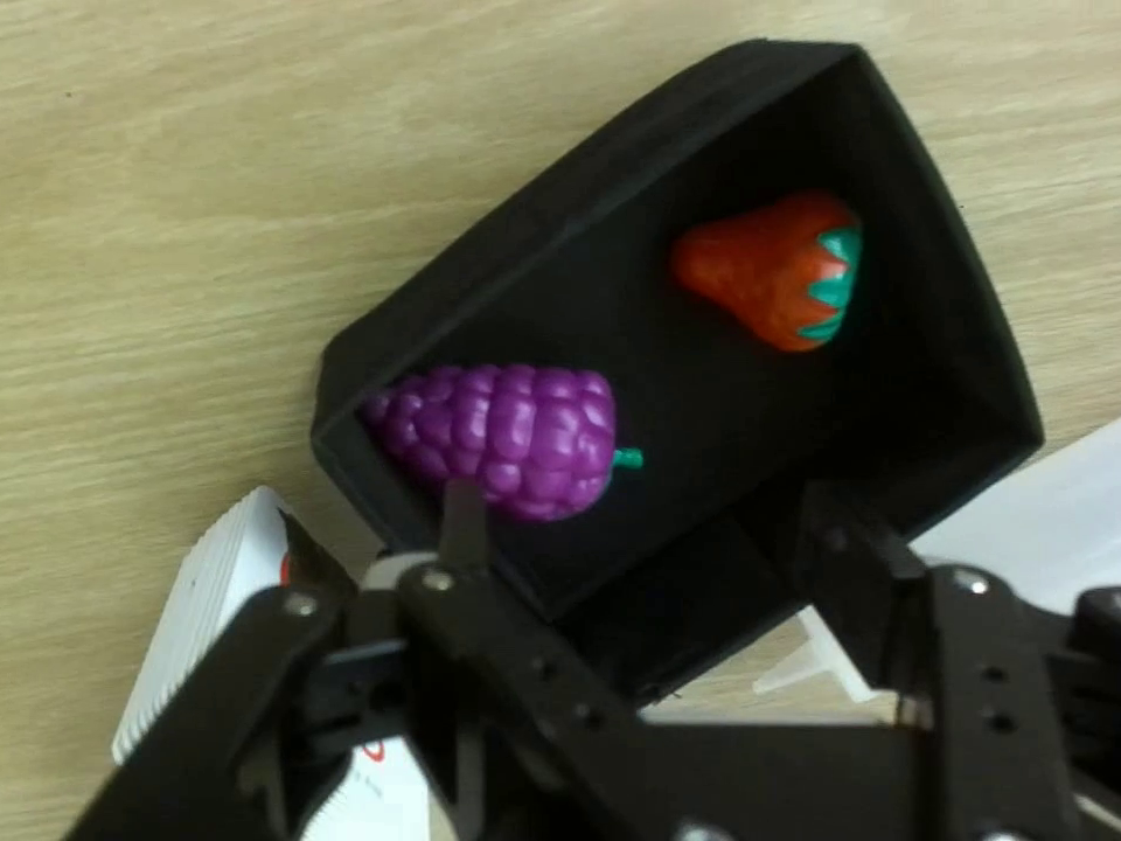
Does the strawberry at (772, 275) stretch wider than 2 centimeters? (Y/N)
Y.
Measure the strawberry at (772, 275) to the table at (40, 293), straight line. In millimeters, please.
214 millimeters.
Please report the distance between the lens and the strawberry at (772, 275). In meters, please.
0.236 meters.
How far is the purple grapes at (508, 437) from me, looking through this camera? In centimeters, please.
24.3 centimeters.
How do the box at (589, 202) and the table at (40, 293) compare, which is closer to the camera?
The box.
